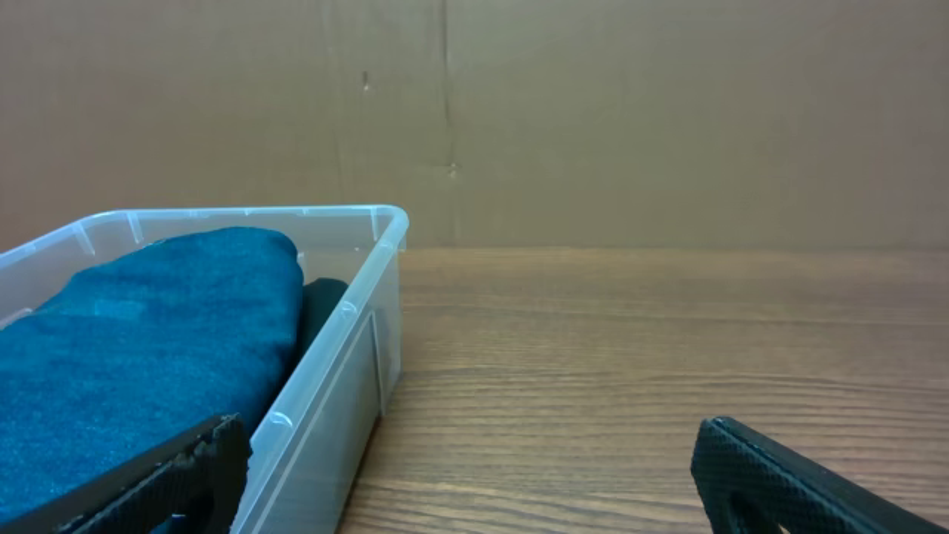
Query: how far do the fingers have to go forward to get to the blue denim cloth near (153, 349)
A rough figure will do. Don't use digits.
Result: one hundred thirty-seven millimetres
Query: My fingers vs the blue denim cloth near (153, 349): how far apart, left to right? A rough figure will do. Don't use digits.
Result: one hundred sixty-eight millimetres to the left
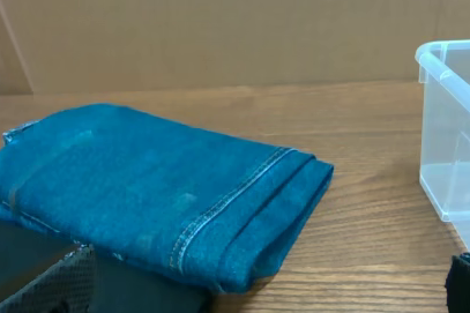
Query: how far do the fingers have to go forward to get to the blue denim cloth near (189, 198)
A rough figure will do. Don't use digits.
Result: one hundred seventy-nine millimetres
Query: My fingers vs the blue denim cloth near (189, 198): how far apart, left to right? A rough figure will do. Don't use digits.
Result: sixty-nine millimetres to the left
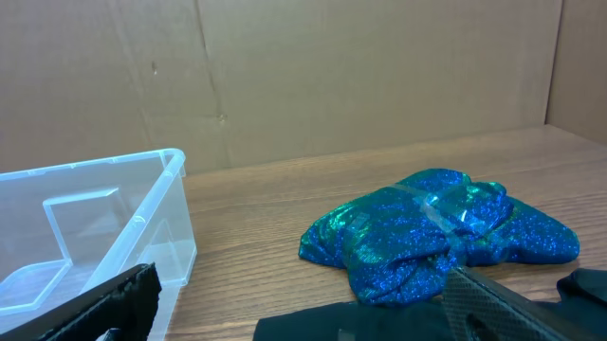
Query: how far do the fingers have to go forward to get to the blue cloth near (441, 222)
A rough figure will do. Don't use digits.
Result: one hundred ninety-four millimetres
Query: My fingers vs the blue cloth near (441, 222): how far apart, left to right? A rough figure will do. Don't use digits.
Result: one hundred forty-three millimetres to the right
